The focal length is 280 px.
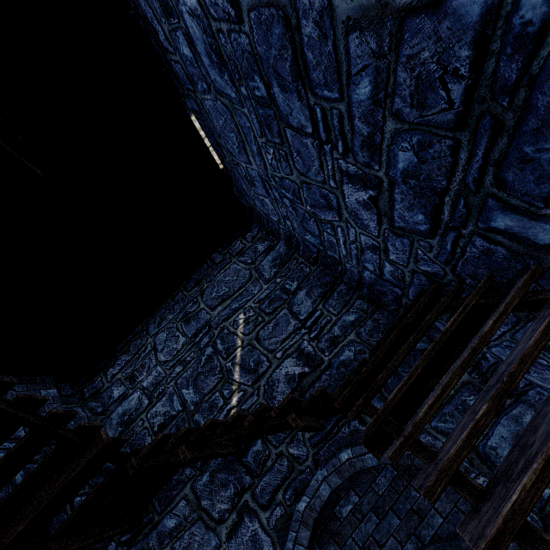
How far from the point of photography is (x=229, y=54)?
3076 millimetres

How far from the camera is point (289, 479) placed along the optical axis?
4410 millimetres

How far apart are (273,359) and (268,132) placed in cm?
398

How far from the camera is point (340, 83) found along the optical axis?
7.59 ft

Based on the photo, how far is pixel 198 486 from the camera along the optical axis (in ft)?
15.6

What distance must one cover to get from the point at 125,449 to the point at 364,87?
6.99 meters

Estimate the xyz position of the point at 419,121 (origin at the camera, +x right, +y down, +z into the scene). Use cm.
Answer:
(109, -115, 206)

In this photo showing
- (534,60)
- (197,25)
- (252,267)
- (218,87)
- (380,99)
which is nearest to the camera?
(534,60)

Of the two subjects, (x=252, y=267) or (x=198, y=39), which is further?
(x=252, y=267)

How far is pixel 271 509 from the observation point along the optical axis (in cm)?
429

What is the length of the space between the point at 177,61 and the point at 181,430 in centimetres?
527

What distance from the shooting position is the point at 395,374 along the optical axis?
4.66 meters

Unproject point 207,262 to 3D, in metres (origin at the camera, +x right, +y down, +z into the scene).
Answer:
(-1.77, -0.33, 7.20)

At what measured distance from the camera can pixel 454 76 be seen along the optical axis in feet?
5.55

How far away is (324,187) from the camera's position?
3.73m

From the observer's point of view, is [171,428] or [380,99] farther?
[171,428]

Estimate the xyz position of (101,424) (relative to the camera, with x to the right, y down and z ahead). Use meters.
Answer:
(-2.30, 2.00, 3.66)

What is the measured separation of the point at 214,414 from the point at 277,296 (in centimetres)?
265

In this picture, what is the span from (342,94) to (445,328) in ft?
7.26

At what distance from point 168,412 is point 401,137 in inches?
238

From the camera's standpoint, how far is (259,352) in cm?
558

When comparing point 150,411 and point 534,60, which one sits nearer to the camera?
point 534,60

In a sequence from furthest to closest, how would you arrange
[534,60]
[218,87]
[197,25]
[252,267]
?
[252,267] → [218,87] → [197,25] → [534,60]
